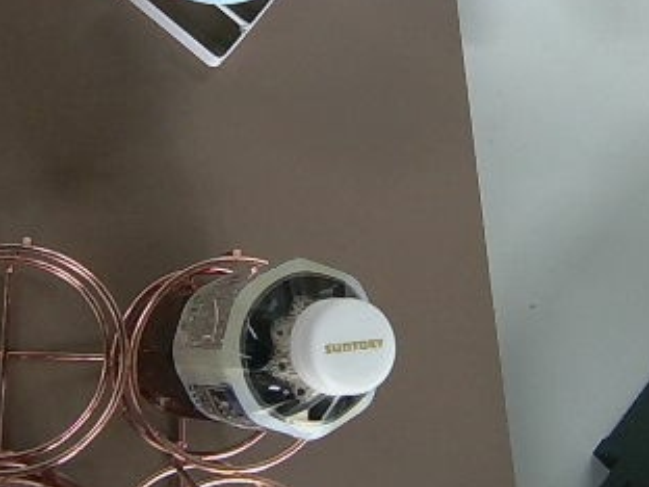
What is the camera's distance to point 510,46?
69.8 centimetres

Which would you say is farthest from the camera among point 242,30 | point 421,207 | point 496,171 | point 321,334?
point 496,171

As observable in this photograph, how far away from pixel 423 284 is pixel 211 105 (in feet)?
0.506

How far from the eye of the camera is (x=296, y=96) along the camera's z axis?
20.96 inches

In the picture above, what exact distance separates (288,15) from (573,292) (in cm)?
30.1

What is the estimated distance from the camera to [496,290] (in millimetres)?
674

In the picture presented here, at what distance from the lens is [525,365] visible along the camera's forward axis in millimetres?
674

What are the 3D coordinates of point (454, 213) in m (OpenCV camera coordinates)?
(0.075, -0.017, 0.557)

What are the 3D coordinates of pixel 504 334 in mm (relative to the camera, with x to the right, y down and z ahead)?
(124, 62, 672)

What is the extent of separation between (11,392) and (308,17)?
25.3cm

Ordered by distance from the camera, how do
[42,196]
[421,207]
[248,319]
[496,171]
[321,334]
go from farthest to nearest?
[496,171] > [421,207] > [42,196] > [248,319] > [321,334]

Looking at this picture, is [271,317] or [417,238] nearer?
[271,317]

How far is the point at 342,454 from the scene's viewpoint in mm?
521

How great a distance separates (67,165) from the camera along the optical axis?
1.605 feet

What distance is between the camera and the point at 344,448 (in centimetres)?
52.2

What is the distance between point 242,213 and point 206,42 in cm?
9.4

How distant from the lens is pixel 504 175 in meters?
0.686

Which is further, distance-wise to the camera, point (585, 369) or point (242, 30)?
point (585, 369)

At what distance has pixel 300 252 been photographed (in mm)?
525

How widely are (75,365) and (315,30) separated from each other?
222mm

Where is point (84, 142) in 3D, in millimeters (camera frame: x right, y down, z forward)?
(-123, -52, 493)

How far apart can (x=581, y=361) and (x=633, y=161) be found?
0.515ft

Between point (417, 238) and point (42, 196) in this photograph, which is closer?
point (42, 196)
